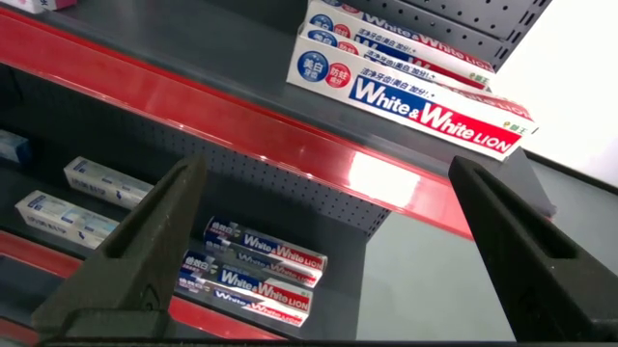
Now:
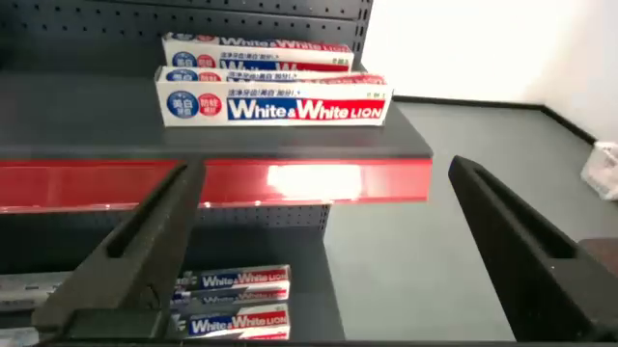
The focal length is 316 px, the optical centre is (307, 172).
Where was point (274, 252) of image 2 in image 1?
[318, 238]
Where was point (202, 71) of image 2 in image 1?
[343, 40]
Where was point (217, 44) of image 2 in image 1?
[360, 19]
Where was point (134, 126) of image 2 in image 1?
[258, 71]
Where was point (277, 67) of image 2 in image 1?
[410, 62]
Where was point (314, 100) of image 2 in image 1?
[444, 109]
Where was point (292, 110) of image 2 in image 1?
[416, 111]
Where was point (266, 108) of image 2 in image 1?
[391, 99]
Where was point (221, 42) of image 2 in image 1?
[364, 18]
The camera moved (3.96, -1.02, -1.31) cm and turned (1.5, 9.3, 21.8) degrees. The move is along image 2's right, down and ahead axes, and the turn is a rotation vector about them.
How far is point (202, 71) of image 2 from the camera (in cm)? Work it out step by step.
Same point in image 1: (343, 40)
Lens distortion: small
Without the rotation = (343, 40) rotated by (-1.5, -9.3, -21.8) degrees = (243, 54)
Disparity in x = 243 - 202 = 41 px
Pixels from centre = 243 - 307 = -64 px
Depth = (focal length · move right - pixels from centre · move ahead) / disparity = (316 · 3.96 - (-64) · (-1.31)) / 41 = (1251.36 - 83.84) / 41 = 1167.52 / 41 = 28.5 cm
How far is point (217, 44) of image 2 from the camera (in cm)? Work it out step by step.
Same point in image 1: (360, 19)
Lens distortion: small
Without the rotation = (360, 19) rotated by (-1.5, -9.3, -21.8) degrees = (251, 30)
Disparity in x = 251 - 217 = 34 px
Pixels from centre = 251 - 307 = -56 px
Depth = (focal length · move right - pixels from centre · move ahead) / disparity = (316 · 3.96 - (-56) · (-1.31)) / 34 = (1251.36 - 73.36) / 34 = 1178 / 34 = 34.6 cm
